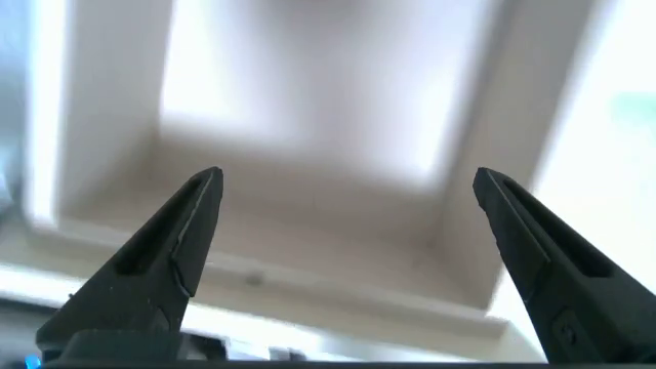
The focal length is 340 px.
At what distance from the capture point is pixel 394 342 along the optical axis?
0.213 m

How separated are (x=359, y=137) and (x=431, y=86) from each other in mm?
91

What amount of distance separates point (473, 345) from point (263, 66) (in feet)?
0.993

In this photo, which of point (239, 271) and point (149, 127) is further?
point (149, 127)

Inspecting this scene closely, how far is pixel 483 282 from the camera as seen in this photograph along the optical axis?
0.259 metres

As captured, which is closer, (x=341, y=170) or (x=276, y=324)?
(x=276, y=324)

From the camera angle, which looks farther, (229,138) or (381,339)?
(229,138)

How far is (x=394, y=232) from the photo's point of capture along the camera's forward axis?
1.251 feet

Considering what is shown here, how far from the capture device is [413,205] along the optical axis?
37.8 cm

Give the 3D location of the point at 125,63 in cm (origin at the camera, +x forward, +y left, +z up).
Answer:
(25.9, 15.8, 9.5)

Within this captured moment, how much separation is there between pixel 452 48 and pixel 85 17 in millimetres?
309

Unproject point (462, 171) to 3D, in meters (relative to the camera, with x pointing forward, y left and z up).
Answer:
(0.332, -0.135, 0.012)

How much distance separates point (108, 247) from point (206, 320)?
0.286 feet

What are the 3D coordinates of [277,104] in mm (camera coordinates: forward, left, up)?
(348, 52, 84)

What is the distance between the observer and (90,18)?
0.690ft

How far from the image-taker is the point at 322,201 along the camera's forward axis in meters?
0.374

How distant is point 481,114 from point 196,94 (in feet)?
0.931

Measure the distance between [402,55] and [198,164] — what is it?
0.793ft

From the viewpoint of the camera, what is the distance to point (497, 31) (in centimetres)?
31.4

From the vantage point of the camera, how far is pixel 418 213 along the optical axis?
1.243 feet

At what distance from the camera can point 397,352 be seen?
0.213 metres
